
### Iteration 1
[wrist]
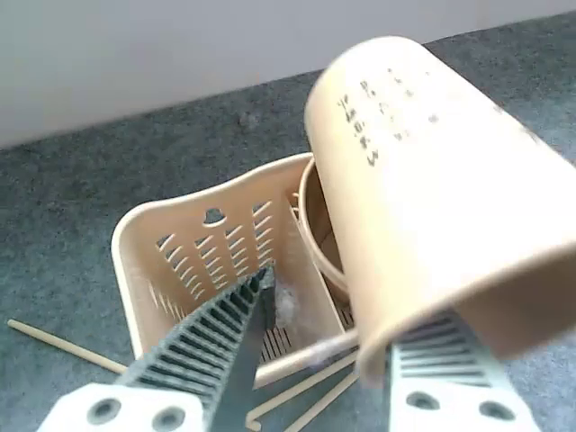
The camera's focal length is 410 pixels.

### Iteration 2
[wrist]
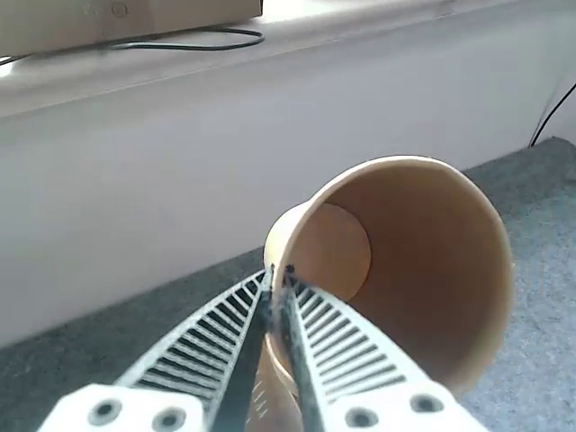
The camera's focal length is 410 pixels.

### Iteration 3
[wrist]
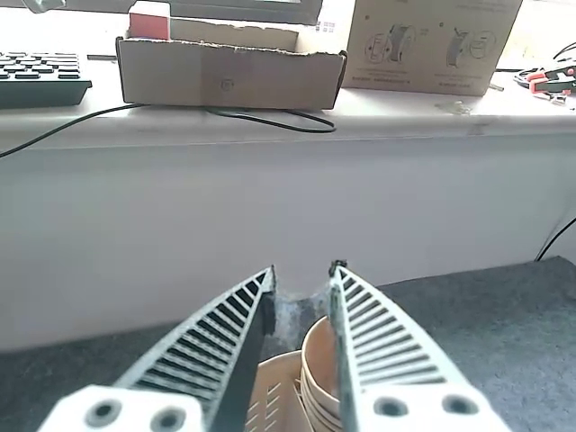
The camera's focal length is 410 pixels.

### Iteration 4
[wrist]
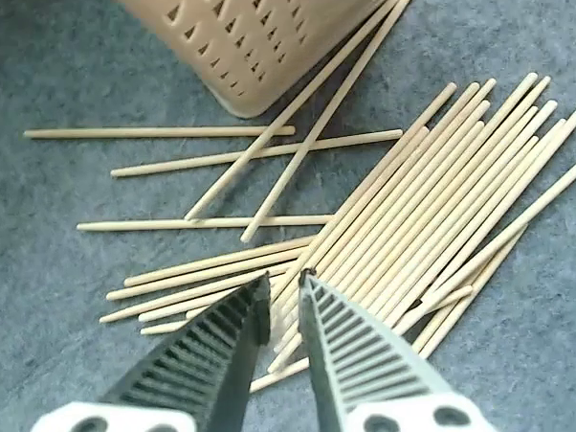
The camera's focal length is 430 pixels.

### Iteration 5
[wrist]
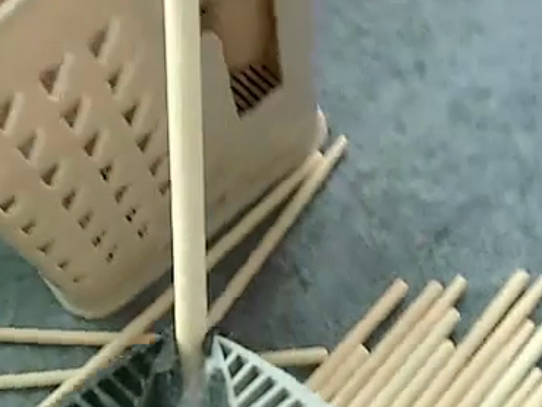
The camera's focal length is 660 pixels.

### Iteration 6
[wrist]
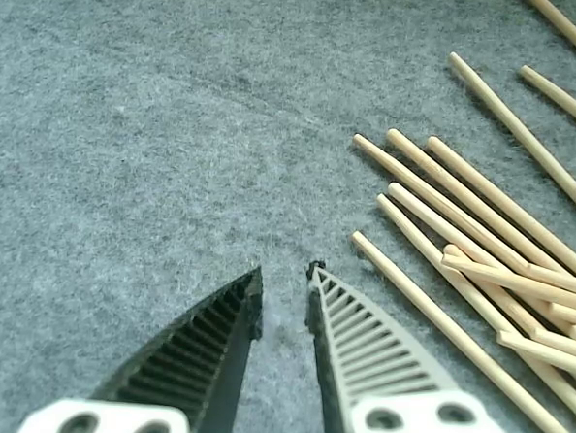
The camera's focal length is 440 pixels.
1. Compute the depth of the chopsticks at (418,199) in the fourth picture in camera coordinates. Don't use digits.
Twenty-five centimetres.
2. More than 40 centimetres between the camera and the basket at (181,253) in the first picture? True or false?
False.
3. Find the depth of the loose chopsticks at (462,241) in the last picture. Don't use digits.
Seventeen centimetres.
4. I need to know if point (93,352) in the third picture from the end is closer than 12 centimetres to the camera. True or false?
False.
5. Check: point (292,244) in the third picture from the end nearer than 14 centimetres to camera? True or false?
False.
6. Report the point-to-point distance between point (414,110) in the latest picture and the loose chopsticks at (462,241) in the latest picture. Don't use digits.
Seven centimetres.
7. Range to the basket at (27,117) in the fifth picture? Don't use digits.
Seventeen centimetres.
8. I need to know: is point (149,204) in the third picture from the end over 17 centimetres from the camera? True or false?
True.
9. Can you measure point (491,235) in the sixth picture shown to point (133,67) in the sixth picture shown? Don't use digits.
Eighteen centimetres.
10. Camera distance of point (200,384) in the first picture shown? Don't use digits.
Nine centimetres.
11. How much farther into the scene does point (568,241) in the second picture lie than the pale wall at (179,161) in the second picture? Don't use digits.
Ten centimetres.
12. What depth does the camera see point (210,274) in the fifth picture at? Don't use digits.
Twenty-eight centimetres.
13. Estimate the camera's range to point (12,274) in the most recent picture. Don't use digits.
Seventeen centimetres.
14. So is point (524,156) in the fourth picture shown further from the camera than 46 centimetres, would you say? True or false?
False.
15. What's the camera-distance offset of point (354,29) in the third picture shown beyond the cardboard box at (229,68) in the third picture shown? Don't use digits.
Nine centimetres.
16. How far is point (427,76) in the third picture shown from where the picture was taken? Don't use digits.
Forty-five centimetres.
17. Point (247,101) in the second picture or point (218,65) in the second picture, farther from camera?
Point (247,101) in the second picture.
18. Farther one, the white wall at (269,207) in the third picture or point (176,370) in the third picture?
The white wall at (269,207) in the third picture.
